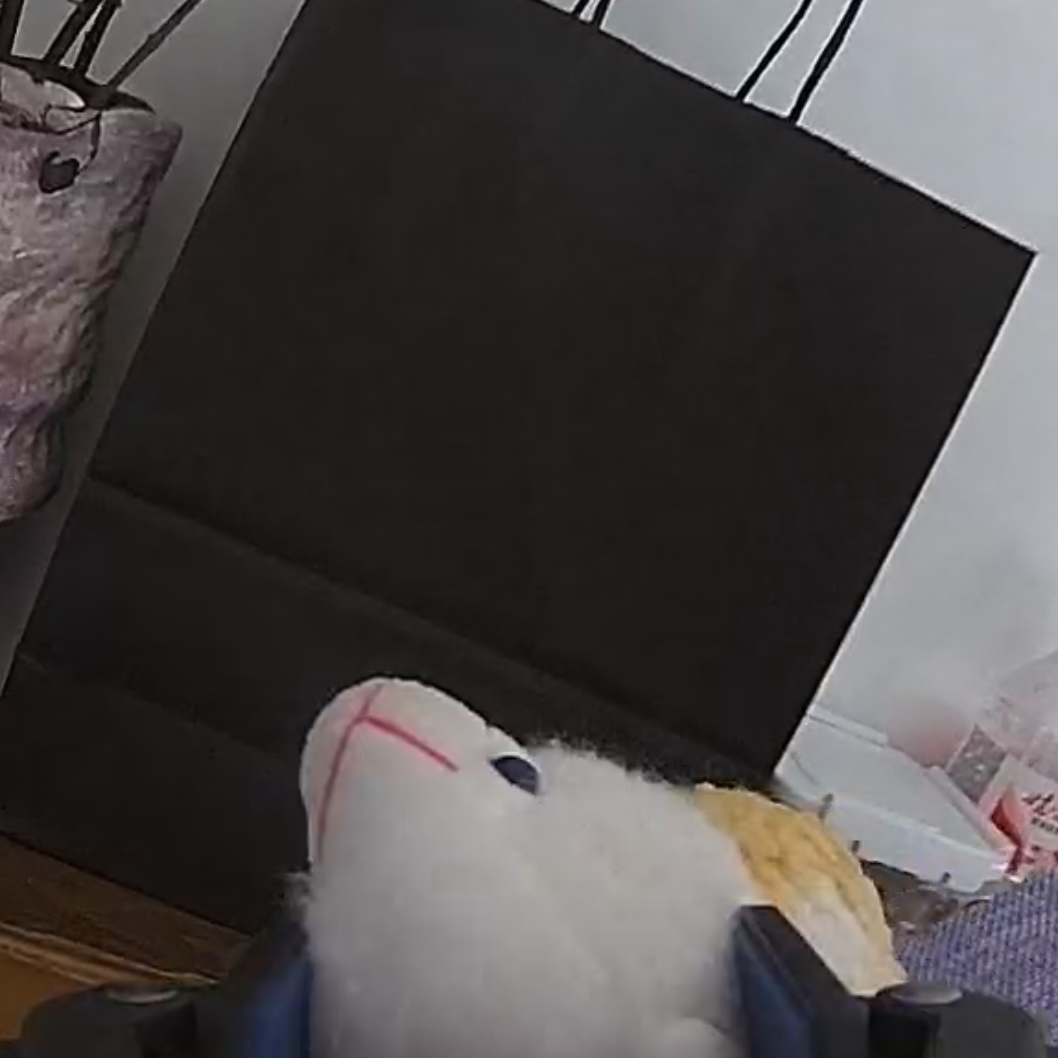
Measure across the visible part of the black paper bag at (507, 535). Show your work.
Real size ≈ 25.5 cm
Opposite edges: (134, 347), (817, 692)
Size in the image = √((817 - 134)² + (692 - 347)²) = 765 px
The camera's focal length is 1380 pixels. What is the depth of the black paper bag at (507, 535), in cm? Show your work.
Distance = focal length × real size / size in the image = 1380 × 25.5 / 765 = 46.0 cm
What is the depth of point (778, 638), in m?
0.46
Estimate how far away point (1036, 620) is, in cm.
60.6
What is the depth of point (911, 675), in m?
0.61
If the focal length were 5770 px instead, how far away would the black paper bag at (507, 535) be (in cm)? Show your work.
Distance = focal length × real size / size in the image = 5770 × 25.5 / 765 = 192.3 cm
